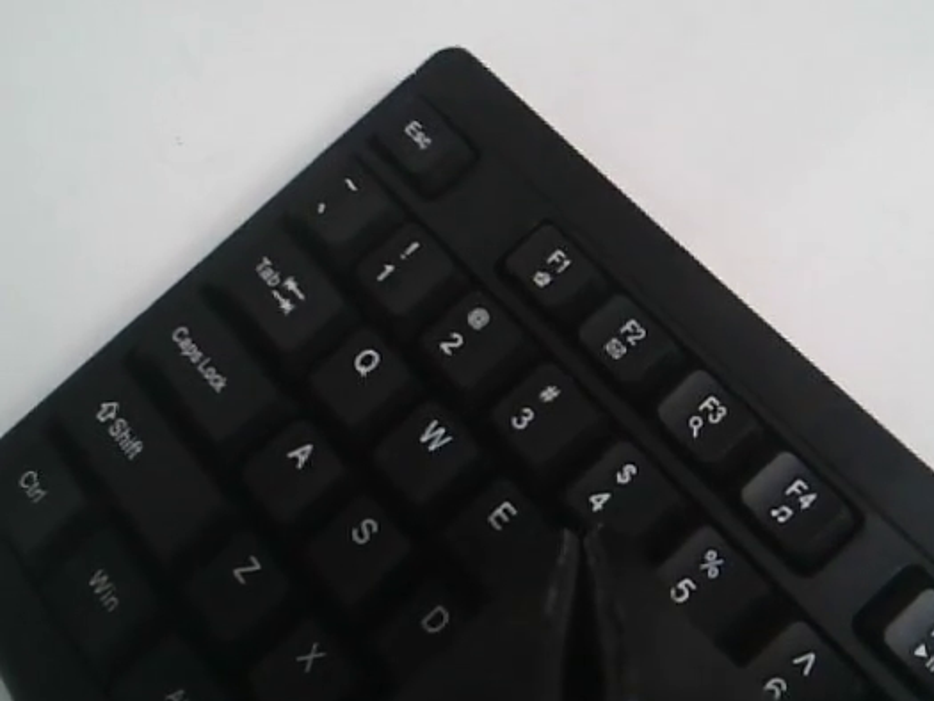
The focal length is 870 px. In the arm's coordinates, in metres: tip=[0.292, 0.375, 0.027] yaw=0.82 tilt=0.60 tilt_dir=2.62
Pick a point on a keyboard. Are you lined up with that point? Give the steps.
Keyboard: pixel (449, 356)
Spot straight below the gripper: (594, 633)
Gap right in the image ≈ -0.026 m
Gap up in the image ≈ 0.045 m
Image right, in the arm's axes = (cos(yaw), sin(yaw)) = (cos(0.82), sin(0.82)) = (0.682, 0.731)
Image up, in the arm's axes = (-sin(yaw), cos(yaw)) = (-0.731, 0.682)
Move = gap right × image right + gap up × image up = -0.026 × (0.682, 0.731) + 0.045 × (-0.731, 0.682) = (-0.051, 0.012) m
Goal = tip + move = (0.292, 0.375) + (-0.051, 0.012) = (0.241, 0.387) m
Length of the move = √((-0.051)² + 0.012²) = 0.052 m
Lined up (within 0.02 m)? 0.052 ≥ 0.02, so no
